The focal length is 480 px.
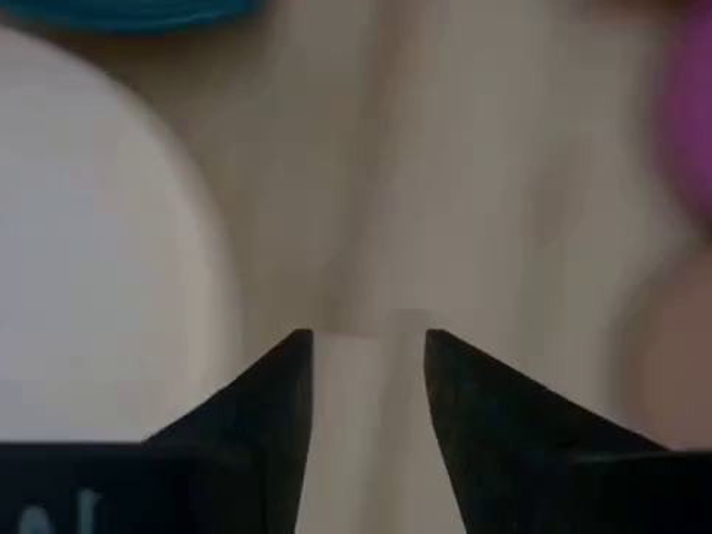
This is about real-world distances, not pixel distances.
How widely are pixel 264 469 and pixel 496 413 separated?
3.5 centimetres

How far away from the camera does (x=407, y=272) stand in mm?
308

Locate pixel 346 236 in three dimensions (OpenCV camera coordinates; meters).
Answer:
(-0.006, -0.019, 0.303)

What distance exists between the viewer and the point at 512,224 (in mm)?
319

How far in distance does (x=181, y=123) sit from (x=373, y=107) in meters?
0.120

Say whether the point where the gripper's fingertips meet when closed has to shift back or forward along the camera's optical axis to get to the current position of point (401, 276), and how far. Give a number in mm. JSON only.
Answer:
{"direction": "forward", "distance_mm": 198}

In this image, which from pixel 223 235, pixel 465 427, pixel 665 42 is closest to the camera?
pixel 465 427

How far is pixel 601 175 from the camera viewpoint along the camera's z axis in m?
0.329

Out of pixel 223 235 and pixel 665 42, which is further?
pixel 665 42

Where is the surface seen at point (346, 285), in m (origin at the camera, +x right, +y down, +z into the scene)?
(-0.006, 0.012, 0.302)

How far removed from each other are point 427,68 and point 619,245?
0.570ft

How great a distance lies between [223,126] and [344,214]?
0.304 feet

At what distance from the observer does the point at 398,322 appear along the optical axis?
30.6 centimetres

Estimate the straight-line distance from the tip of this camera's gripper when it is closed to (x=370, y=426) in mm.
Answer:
207

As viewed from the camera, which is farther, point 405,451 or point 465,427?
point 405,451

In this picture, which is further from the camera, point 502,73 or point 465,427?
point 502,73

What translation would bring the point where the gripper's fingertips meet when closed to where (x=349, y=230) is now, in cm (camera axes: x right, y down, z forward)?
(-1.0, -4.3, 19.4)

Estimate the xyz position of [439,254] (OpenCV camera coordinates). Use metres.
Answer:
(0.053, -0.008, 0.312)

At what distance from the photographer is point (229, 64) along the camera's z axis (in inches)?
11.67

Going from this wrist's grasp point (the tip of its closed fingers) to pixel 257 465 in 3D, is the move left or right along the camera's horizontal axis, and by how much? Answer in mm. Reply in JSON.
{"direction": "left", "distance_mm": 17}

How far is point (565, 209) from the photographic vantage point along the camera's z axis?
32.5 centimetres

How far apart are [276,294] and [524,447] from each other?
0.793 ft

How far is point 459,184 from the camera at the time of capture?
315 mm

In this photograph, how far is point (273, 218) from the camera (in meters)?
0.297

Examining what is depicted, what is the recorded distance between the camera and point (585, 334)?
0.323 metres

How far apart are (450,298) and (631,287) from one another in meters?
0.126

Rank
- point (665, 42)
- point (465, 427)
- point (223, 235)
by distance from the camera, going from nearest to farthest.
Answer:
1. point (465, 427)
2. point (223, 235)
3. point (665, 42)
